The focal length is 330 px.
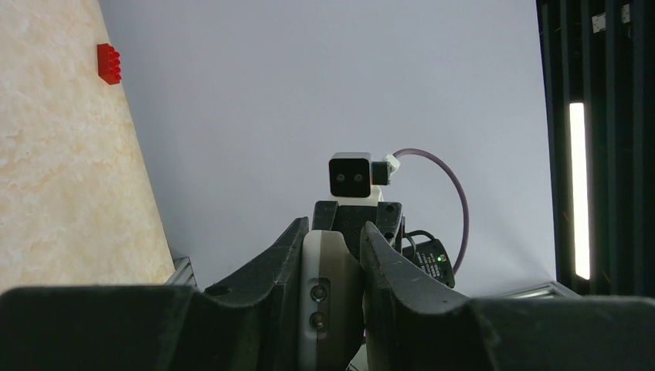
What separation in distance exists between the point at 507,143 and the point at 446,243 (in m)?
0.289

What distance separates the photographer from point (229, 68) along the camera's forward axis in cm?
73.4

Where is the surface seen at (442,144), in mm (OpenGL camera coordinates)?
(263, 98, -804)

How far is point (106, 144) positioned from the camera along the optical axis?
1.851 ft

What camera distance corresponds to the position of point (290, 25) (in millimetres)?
729

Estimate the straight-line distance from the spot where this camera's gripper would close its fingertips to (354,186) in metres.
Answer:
0.191

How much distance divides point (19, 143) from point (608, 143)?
2435 mm

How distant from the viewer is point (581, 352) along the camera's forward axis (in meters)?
0.030

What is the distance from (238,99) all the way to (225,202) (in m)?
0.241

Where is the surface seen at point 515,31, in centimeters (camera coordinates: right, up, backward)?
(42.5, 35.9, -76.9)

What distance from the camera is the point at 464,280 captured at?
34.46 inches

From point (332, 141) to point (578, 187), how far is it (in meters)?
2.058

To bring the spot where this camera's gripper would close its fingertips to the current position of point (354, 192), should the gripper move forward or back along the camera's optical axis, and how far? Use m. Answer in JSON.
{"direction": "forward", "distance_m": 0.190}

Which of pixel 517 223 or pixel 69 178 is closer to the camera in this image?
pixel 69 178

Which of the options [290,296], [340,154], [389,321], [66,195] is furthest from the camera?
[66,195]

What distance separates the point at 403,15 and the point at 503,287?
0.734 metres

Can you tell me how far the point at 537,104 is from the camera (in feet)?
2.641

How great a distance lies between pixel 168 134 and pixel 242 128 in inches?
6.45

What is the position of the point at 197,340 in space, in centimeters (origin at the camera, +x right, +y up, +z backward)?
(-1.6, -1.8, -3.9)

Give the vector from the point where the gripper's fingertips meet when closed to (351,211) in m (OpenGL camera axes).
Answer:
(0.018, -0.005, -0.165)

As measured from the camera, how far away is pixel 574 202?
7.014ft

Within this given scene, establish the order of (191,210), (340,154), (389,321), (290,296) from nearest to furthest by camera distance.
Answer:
(389,321) < (290,296) < (340,154) < (191,210)

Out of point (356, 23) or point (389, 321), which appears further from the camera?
point (356, 23)

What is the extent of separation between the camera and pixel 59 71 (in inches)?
19.01

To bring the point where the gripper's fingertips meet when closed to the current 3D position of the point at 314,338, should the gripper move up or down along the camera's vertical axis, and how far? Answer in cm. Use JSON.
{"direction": "down", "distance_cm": 2.7}

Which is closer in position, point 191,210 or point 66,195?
point 66,195

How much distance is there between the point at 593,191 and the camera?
2018mm
